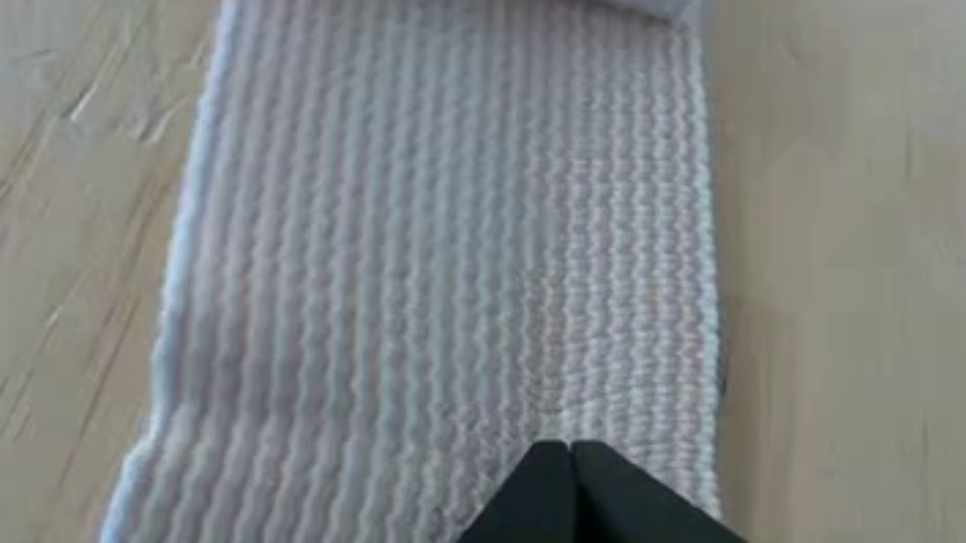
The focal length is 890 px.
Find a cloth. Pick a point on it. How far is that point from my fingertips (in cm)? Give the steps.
Where the fingertips would meet: at (560, 484), depth ≈ 11.0 cm
Cloth: at (437, 290), depth ≈ 11.8 cm
Forward = object depth − fingertip depth = 11.8 − 11.0 = 0.8 cm
Right of the fingertips ≈ -1.6 cm
Down from the fingertips ≈ -2.4 cm
Distance = √(forward² + right² + down²) = √(0.8² + (-1.6)² + (-2.4)²) = 3.0 cm
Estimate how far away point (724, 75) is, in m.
0.157
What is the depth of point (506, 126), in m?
0.133
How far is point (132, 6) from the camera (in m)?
0.128
